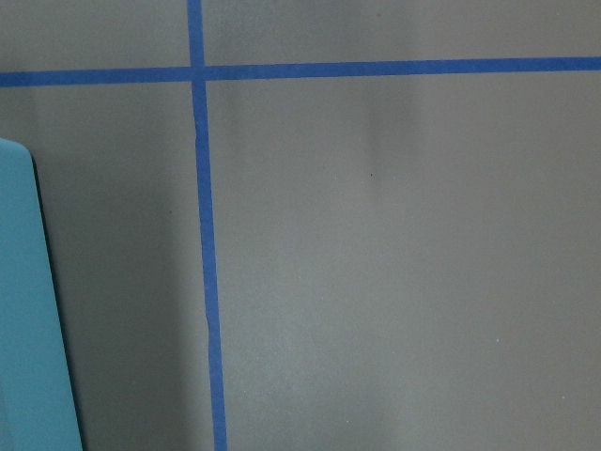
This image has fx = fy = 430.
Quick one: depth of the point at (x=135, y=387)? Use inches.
About 13.5 inches from the camera.
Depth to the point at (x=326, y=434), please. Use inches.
Estimated at 14.1 inches.
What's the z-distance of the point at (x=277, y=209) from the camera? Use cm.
About 33.3 centimetres from the camera.
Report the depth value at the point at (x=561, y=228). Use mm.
I'd say 348 millimetres.
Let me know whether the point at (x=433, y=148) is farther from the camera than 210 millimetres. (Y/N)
Y
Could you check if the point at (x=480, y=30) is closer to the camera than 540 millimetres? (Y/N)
Y
